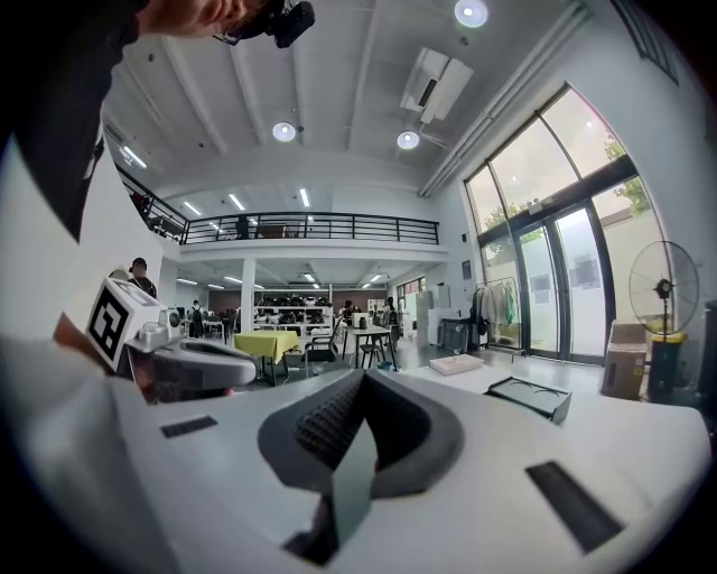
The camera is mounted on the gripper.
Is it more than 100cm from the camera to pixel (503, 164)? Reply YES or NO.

YES

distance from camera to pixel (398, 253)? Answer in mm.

About 4389mm

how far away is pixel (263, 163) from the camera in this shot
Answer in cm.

About 426.7cm

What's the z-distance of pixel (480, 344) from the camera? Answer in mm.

About 3319mm

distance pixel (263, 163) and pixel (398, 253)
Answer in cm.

About 513.6cm

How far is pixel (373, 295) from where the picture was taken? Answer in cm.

About 673.3cm

